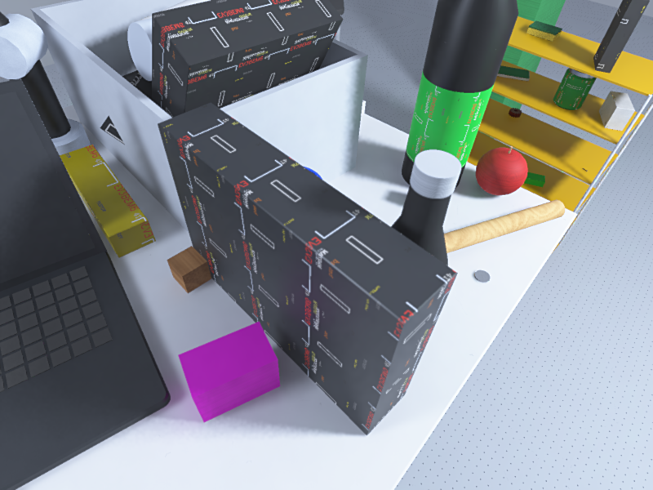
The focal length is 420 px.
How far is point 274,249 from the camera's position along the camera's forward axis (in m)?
0.319

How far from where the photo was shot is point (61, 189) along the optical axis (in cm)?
44.7

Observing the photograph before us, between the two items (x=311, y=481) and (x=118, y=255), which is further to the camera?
(x=118, y=255)

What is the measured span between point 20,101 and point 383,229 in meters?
0.367

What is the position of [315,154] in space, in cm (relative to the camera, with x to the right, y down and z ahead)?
(-1.5, -11.9, 55.9)

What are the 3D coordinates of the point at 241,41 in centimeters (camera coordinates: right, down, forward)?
(-8.4, -20.1, 41.8)

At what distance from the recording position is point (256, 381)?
379 mm

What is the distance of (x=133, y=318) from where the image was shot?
17.29 inches

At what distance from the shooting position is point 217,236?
15.78 inches

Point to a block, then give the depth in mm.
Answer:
[230,371], 360 mm

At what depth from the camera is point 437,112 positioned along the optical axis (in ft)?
1.713

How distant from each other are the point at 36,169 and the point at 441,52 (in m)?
0.448

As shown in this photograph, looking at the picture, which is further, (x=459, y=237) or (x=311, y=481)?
(x=459, y=237)

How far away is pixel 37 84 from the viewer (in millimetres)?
550

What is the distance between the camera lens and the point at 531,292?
63.81 inches

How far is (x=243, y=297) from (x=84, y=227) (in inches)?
7.96

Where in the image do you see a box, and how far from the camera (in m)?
[108, 201], 0.518 m

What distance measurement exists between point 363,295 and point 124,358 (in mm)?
277

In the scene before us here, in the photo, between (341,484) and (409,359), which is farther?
(341,484)
